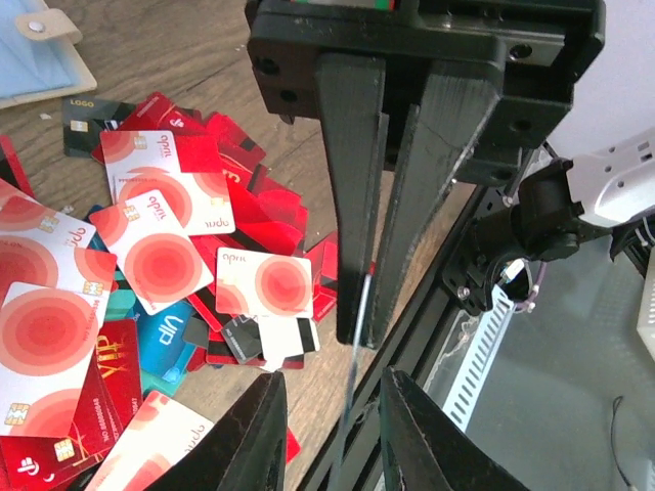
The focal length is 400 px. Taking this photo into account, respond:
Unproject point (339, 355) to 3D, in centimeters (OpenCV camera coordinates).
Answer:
(0.7, 9.8, 36.8)

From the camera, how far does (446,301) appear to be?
1.507ft

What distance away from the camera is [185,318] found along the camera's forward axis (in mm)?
300

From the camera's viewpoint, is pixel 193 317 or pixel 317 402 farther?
pixel 317 402

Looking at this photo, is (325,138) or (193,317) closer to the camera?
(325,138)

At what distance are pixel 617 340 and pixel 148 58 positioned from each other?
739 millimetres

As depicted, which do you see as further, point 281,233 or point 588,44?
point 281,233

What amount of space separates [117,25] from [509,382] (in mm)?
545

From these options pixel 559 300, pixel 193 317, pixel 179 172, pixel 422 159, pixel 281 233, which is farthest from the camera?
pixel 559 300

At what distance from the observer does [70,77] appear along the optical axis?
0.30 meters

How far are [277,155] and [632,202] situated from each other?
0.32 m

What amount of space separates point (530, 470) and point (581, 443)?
4.40 inches

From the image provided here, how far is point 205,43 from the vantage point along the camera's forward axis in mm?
388

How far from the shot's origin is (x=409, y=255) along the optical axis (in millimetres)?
108

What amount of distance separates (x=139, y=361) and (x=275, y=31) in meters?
0.24

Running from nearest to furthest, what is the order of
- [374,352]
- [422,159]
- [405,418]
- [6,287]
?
[405,418], [422,159], [6,287], [374,352]

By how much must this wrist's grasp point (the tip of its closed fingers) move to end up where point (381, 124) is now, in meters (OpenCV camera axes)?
(0.013, -0.068, 0.013)

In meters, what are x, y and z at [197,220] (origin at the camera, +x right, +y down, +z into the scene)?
(-0.109, -0.023, 0.324)

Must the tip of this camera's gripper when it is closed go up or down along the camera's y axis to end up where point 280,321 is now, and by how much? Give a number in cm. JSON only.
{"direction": "down", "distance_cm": 2.6}

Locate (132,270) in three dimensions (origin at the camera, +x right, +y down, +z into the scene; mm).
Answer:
(-144, 16, 289)

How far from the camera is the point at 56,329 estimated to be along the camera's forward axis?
0.25 metres

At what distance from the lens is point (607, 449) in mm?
529

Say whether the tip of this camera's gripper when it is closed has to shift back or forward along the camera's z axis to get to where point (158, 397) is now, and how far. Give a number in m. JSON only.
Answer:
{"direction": "forward", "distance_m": 0.181}

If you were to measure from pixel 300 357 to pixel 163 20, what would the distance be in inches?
13.15

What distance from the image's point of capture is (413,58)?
4.19 inches

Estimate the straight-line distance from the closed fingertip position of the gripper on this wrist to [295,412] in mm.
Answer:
258

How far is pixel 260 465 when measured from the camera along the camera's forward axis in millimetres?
74
